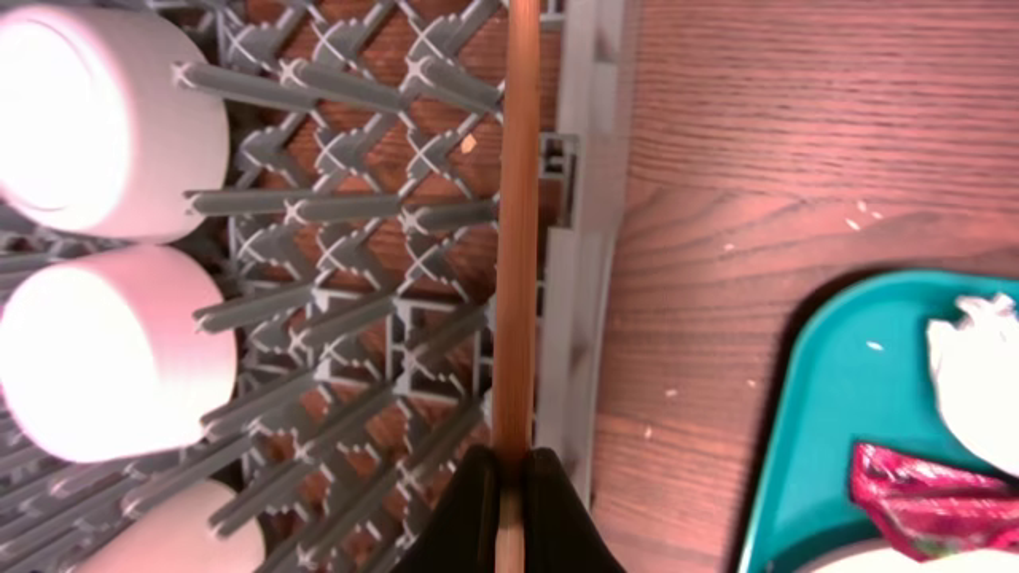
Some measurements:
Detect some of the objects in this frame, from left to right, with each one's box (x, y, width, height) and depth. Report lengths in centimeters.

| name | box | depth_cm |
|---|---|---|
| white plastic object | [0, 5, 229, 237] | 21.4 |
| white plastic object | [0, 245, 237, 218] | 24.4 |
| gray plastic dish rack | [0, 0, 638, 573] | 29.3 |
| teal plastic tray | [739, 271, 280, 302] | 23.9 |
| crimson plastic object | [850, 442, 169, 120] | 22.7 |
| white plastic object | [927, 294, 92, 182] | 21.0 |

